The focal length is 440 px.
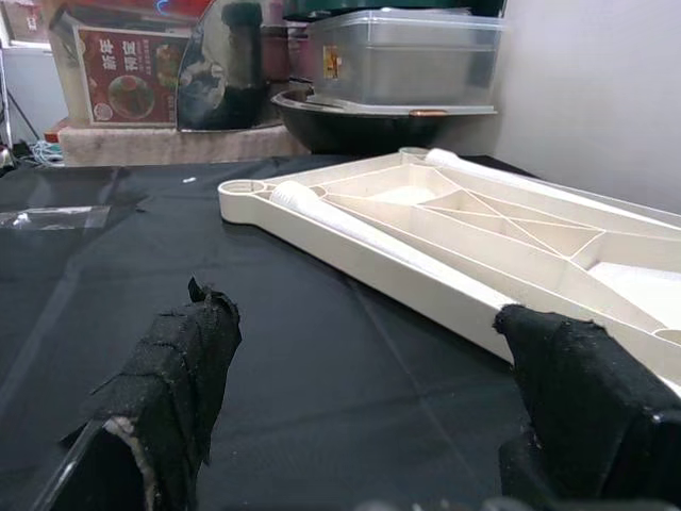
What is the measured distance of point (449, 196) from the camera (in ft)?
1.64

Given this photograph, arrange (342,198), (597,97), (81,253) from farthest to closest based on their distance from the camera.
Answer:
(597,97)
(342,198)
(81,253)

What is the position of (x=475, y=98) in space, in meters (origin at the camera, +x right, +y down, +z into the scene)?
(0.227, -0.278, 0.756)

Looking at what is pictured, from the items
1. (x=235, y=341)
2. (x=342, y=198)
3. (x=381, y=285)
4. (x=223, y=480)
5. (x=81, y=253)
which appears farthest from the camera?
(x=342, y=198)

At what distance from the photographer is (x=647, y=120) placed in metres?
0.57

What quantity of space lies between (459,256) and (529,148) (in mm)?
495

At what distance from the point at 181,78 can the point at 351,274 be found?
0.72 metres

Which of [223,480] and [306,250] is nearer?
[223,480]

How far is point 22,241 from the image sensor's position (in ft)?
1.34

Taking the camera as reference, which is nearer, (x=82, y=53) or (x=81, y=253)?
(x=81, y=253)

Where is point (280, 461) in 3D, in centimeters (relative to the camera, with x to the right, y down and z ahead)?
(-3.2, 10.0, 21.2)

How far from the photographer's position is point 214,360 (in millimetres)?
89

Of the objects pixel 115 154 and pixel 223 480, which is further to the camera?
pixel 115 154

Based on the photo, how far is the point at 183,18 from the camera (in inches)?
33.53

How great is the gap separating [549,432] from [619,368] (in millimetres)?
21

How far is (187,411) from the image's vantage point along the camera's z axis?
74 millimetres

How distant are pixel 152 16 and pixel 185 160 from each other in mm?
277

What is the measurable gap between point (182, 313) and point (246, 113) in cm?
94.4

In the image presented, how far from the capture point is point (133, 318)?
1.016 feet

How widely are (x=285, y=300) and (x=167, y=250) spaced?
14.2 cm

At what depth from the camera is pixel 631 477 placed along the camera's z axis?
64mm

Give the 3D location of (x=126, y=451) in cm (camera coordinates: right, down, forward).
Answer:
(-3.1, 2.7, 6.0)

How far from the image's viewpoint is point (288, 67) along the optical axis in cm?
99.8
